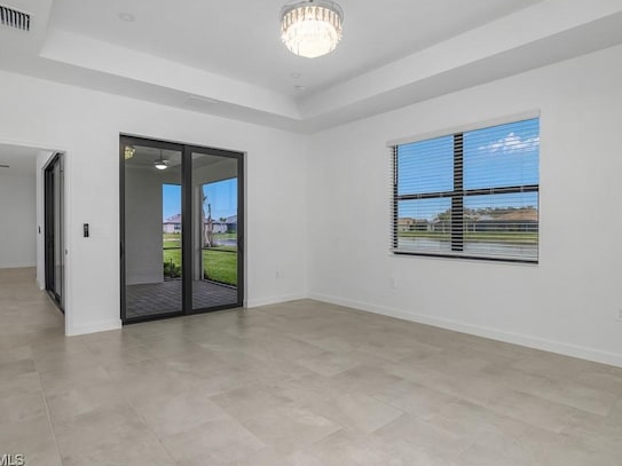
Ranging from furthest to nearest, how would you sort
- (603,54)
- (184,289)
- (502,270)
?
(184,289)
(502,270)
(603,54)

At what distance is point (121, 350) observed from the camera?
387cm

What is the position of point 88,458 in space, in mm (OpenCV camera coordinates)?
(-1187, 1205, 2087)

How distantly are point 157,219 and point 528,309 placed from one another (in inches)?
180

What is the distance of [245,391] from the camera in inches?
116

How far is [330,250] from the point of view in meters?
6.25

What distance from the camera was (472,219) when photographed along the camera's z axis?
455cm

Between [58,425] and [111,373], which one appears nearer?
[58,425]

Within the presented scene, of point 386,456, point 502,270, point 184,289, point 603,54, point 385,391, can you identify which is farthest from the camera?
point 184,289

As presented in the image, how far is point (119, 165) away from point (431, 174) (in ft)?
12.7

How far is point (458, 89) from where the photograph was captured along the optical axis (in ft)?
14.8

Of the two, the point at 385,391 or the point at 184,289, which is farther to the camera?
the point at 184,289

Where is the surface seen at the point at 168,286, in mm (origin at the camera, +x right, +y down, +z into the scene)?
(-1963, 743, 5377)

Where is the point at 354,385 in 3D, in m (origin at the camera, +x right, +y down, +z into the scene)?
(0.34, 1.19, 3.05)

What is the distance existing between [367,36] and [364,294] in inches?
135

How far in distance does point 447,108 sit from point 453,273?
199cm

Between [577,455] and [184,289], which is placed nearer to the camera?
[577,455]

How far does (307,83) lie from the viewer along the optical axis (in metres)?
5.07

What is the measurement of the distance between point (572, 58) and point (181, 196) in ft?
15.5

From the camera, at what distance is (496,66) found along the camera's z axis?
384 centimetres

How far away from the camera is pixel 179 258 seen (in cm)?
538

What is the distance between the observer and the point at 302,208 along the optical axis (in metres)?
6.66

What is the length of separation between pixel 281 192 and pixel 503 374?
4170 millimetres
